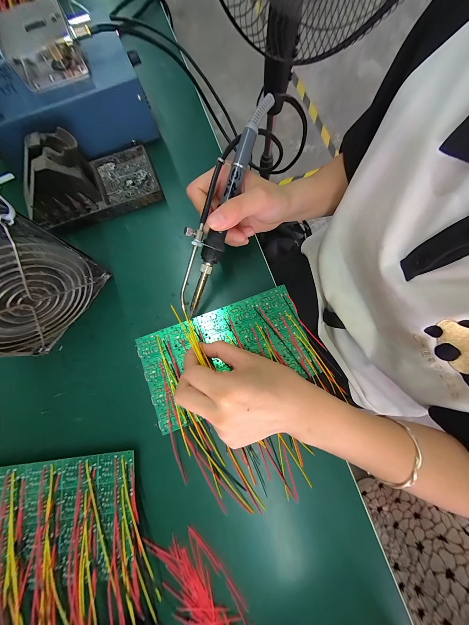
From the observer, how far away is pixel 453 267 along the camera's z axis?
0.542ft

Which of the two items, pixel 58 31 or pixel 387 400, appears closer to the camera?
pixel 58 31

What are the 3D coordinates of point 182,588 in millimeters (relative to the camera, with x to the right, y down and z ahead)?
(-49, 258, 191)

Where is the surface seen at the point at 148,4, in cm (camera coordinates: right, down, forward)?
(-13.8, -49.1, 32.5)

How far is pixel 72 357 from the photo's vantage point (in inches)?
9.23

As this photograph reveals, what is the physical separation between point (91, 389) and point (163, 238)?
0.641 feet

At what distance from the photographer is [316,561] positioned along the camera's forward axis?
0.243 m

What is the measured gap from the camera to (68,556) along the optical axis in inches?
7.29

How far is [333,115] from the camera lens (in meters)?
1.213

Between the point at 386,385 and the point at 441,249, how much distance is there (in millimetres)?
251

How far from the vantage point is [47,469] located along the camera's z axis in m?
0.199

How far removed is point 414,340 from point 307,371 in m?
0.117

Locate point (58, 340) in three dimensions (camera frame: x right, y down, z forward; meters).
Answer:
(-0.203, 0.032, 0.234)

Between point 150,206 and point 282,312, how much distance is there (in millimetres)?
218

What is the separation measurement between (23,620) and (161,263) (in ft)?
1.147

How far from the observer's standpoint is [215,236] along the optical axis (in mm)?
194

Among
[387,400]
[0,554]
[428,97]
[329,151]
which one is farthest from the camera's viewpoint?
[329,151]

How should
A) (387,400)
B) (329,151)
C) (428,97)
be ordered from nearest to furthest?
(428,97) → (387,400) → (329,151)

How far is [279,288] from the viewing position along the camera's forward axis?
0.230 metres

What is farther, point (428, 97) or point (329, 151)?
point (329, 151)

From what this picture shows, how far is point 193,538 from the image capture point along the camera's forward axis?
199 millimetres

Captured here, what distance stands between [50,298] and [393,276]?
0.338 m
